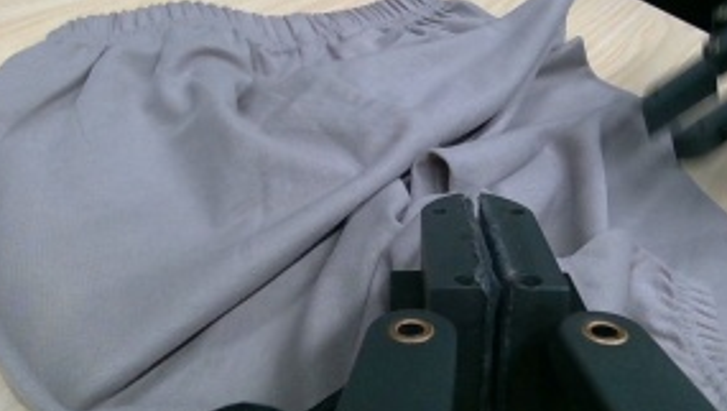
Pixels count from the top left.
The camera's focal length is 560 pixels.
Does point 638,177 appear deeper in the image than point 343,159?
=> yep
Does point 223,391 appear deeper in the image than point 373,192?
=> nope
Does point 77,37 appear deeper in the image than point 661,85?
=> yep
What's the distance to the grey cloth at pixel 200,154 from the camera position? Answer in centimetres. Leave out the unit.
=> 24.6
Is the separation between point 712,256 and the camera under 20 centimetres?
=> nope
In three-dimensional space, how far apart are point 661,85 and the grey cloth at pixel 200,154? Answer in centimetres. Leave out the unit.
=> 21.3
